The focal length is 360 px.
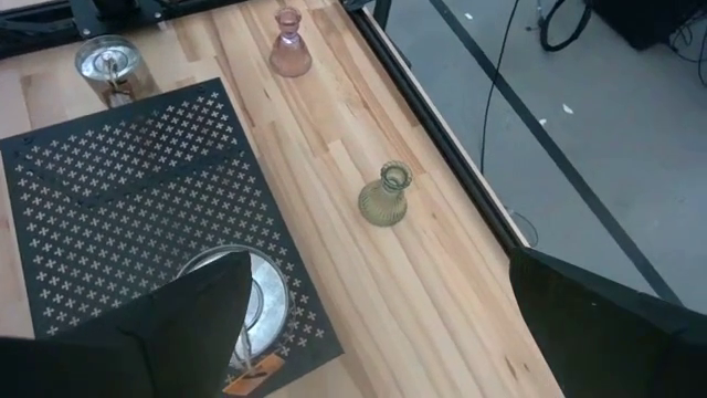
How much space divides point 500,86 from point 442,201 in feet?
4.91

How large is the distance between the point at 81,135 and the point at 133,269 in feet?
0.51

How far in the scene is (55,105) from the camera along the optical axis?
516mm

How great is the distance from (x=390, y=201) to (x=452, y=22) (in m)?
1.81

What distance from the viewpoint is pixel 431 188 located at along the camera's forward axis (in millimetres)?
532

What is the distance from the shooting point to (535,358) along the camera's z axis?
1.489 feet

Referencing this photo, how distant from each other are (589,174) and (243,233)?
1762 mm

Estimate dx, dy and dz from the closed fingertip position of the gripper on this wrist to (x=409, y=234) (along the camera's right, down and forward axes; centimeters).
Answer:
(7.1, 2.9, 39.1)

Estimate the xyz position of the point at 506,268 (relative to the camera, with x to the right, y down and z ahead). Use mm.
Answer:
(217, 94, 497)

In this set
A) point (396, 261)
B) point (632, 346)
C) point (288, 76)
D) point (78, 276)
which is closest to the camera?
point (632, 346)

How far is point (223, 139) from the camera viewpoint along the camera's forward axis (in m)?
0.37

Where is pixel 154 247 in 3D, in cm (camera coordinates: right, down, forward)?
(-17.8, 4.2, 32.2)

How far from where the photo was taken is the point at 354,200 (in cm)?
51.1

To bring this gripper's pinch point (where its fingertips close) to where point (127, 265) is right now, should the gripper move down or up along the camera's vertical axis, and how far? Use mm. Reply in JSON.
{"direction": "down", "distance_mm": 39}

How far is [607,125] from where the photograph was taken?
1.75 metres

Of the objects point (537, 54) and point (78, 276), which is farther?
point (537, 54)

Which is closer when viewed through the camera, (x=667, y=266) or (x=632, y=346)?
(x=632, y=346)

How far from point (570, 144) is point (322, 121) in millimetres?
1563

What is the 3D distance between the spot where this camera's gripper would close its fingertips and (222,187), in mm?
279

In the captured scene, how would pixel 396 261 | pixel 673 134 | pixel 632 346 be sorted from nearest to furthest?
pixel 632 346
pixel 396 261
pixel 673 134

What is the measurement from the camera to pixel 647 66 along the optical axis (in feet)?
6.37

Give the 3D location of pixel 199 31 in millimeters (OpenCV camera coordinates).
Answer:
(-256, -287, 601)

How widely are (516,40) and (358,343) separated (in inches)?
79.16

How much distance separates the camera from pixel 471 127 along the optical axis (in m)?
1.65

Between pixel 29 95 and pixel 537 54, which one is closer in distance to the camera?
pixel 29 95

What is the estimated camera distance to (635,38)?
6.408ft

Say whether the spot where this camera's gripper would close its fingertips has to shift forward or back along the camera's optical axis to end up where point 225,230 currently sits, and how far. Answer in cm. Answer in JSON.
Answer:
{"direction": "forward", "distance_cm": 22.6}
